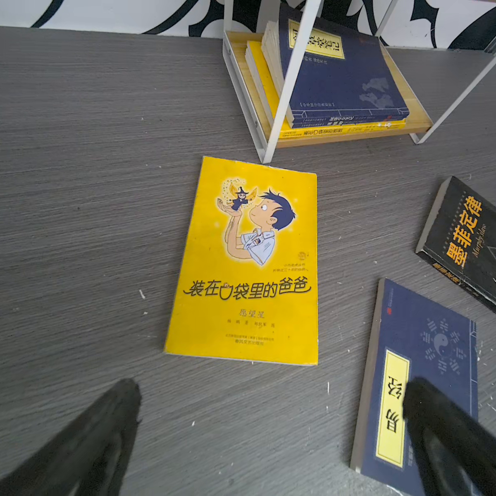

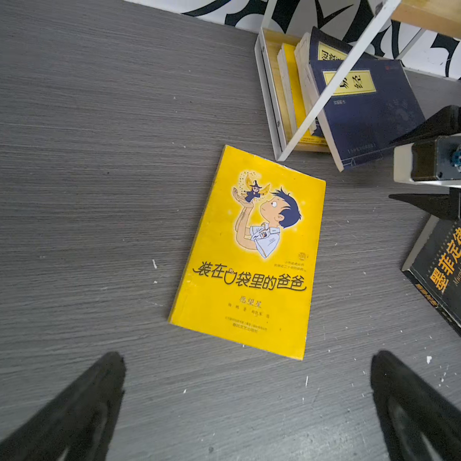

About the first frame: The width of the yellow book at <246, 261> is 143 mm.
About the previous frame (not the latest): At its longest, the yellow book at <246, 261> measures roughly 212 mm.
